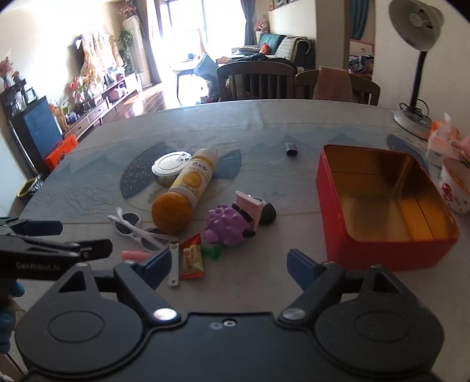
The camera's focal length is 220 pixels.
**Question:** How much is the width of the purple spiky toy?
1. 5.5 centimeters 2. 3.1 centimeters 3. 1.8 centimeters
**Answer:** 1. 5.5 centimeters

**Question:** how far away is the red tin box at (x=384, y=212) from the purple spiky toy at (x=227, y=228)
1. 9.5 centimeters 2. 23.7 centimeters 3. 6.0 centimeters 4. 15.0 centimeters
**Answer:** 2. 23.7 centimeters

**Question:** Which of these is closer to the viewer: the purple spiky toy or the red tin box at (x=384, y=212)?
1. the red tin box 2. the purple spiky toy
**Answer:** 2. the purple spiky toy

